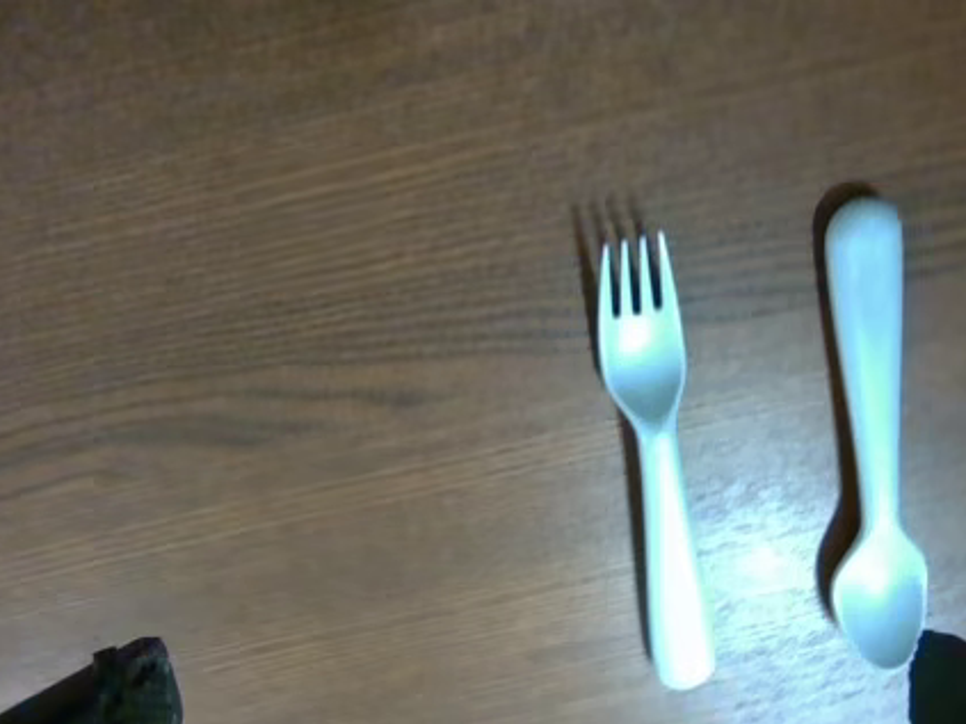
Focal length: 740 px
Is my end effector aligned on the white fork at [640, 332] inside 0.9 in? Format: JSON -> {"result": false}
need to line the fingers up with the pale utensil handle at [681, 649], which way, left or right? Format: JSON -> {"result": "right"}
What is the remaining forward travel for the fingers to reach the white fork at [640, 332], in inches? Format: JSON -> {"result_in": 5}
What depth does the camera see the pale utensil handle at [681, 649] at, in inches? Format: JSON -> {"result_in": 10}
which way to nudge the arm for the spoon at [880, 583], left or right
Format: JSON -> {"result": "right"}
